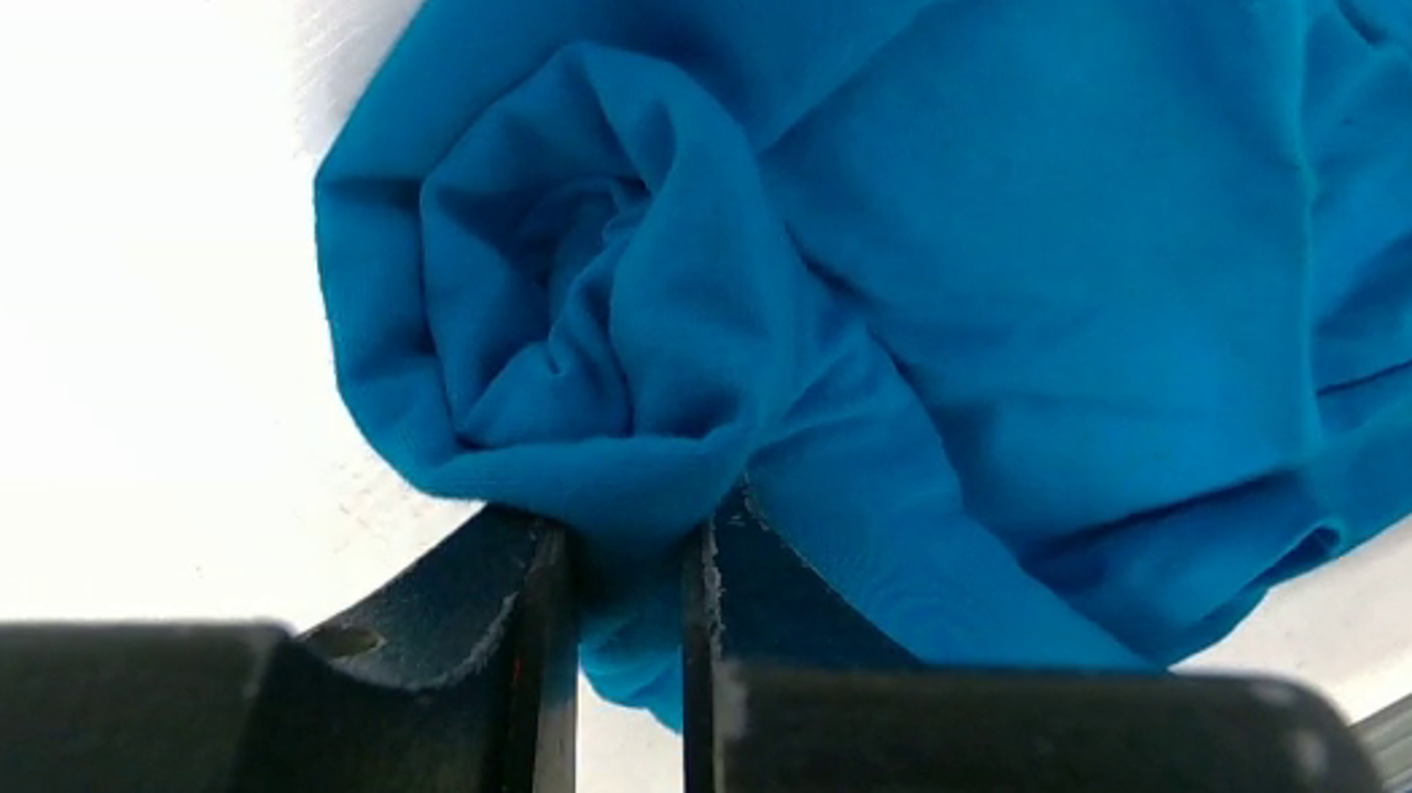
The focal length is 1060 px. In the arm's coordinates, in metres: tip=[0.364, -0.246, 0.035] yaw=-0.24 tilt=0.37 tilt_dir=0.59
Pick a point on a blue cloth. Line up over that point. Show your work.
Blue cloth: at (905, 119)
Spot straight below the gripper: (623, 376)
Error right in the picture ≈ 0.039 m
Error up in the picture ≈ 0.041 m
Picture right, in the arm's axes = (cos(yaw), sin(yaw)) = (cos(-0.24), sin(-0.24)) = (0.971, -0.238)
Picture up, in the arm's axes = (-sin(yaw), cos(yaw)) = (0.238, 0.971)
Move = error right · picture right + error up · picture up = 0.039 · (0.971, -0.238) + 0.041 · (0.238, 0.971) = (0.048, 0.031) m
Goal = tip + move = (0.364, -0.246) + (0.048, 0.031) = (0.412, -0.215) m
Distance to move = √(0.048² + 0.031²) = 0.057 m
Lined up to begin with (within 0.02 m)? 0.057 ≥ 0.02, so no
